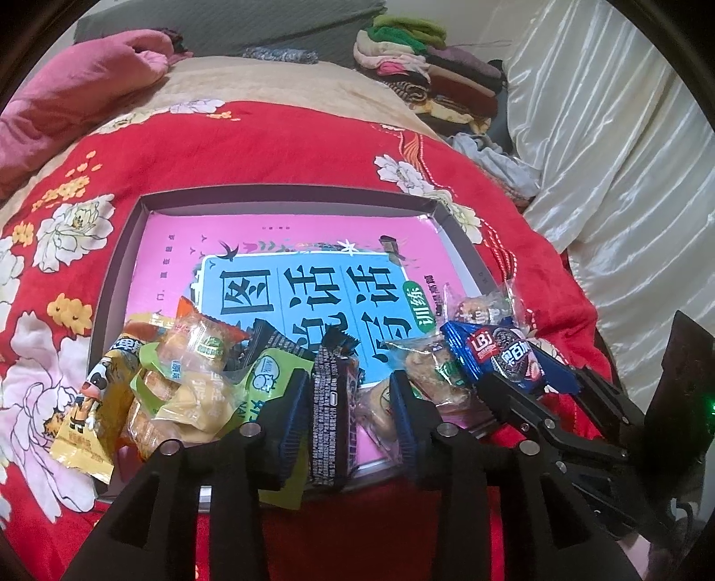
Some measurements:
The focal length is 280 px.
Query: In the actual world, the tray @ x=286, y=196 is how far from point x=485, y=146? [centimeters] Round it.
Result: The vector from the tray @ x=286, y=196 to point x=485, y=146 has a length of 150 centimeters.
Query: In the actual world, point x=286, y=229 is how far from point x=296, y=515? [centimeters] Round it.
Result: The vector from point x=286, y=229 to point x=296, y=515 has a length of 21 centimeters.
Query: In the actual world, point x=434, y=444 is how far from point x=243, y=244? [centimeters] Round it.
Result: The vector from point x=434, y=444 to point x=243, y=244 has a length of 20 centimeters.
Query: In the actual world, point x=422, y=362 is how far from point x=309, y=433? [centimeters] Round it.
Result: The vector from point x=422, y=362 to point x=309, y=433 has a length of 8 centimeters.
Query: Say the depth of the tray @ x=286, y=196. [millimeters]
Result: The camera is separated from the tray @ x=286, y=196 by 231 millimeters.
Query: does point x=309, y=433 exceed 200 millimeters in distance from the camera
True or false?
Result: false
